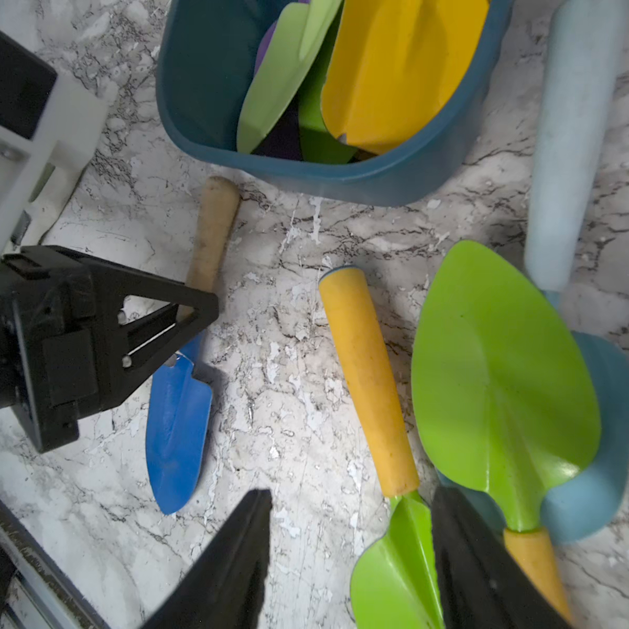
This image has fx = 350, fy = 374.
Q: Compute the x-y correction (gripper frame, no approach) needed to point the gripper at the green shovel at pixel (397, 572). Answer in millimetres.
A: 22 mm to the right, 65 mm down
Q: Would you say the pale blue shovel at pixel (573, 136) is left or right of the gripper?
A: right
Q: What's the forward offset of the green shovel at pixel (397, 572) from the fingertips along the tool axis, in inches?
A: 1 in
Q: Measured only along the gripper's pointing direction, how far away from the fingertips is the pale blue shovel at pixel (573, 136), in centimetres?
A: 8 cm
